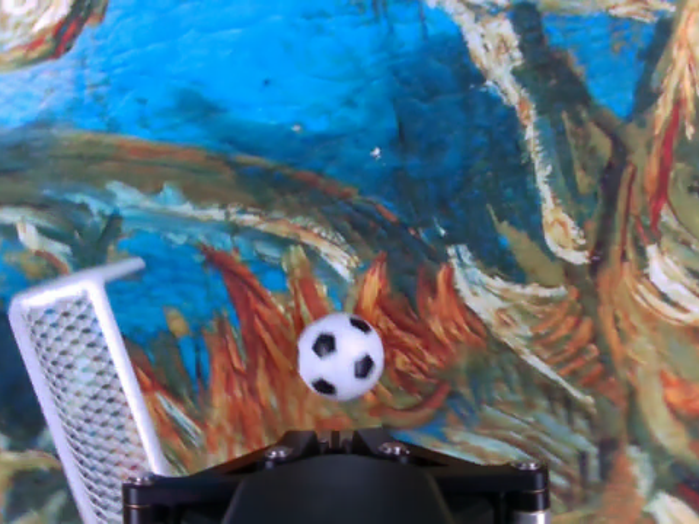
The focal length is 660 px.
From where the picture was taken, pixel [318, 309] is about 0.285m away.
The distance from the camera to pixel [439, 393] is 0.291m.
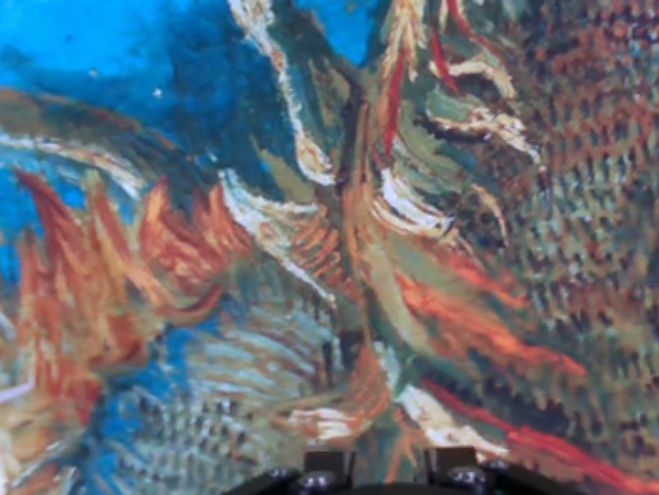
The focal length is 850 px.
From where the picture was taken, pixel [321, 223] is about 0.445m away.
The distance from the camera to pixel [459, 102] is 0.435m.
